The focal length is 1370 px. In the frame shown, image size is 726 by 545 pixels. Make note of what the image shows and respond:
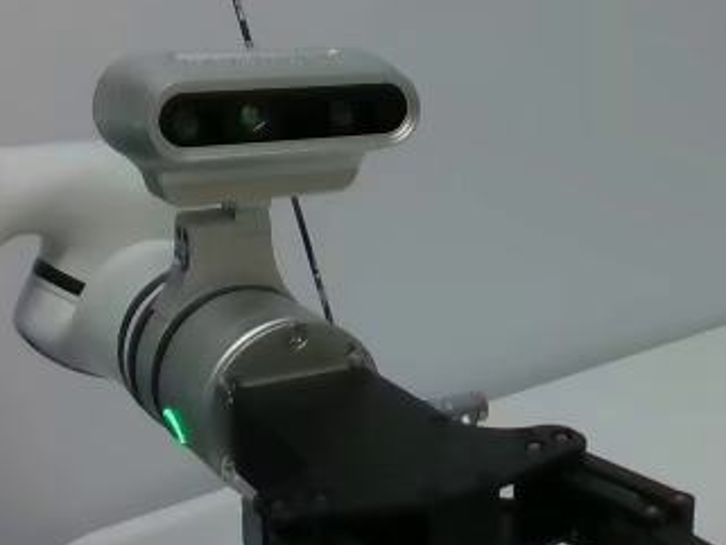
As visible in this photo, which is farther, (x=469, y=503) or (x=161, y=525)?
(x=161, y=525)

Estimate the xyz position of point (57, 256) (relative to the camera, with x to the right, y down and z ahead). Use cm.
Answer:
(-11.3, -0.6, 52.8)

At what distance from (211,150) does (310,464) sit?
105 mm

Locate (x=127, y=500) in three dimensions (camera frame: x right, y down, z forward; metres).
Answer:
(-0.142, 0.139, 0.860)

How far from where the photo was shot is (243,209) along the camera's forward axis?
0.453m

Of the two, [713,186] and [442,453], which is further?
[713,186]

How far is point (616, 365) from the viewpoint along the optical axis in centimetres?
87.7

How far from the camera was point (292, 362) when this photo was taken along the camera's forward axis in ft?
1.367

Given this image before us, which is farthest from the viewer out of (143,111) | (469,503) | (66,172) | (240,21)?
(240,21)

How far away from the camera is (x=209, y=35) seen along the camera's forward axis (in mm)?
816

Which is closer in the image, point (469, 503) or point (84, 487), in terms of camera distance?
point (469, 503)

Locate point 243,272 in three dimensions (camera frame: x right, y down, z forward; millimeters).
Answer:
(-39, 0, 455)

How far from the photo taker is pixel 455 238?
86.5cm

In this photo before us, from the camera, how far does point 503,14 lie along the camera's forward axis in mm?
842

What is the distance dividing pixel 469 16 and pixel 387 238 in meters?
0.147

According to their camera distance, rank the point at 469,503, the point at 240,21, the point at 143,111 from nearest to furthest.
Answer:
the point at 469,503, the point at 143,111, the point at 240,21

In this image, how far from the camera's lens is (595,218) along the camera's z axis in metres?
0.874

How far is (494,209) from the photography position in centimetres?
86.5

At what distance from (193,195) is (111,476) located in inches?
18.40

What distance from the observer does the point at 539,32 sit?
84.7cm

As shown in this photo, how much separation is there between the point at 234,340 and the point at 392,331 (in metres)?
0.457

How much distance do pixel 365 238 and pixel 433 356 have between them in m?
0.088

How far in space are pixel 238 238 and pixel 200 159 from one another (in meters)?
0.053
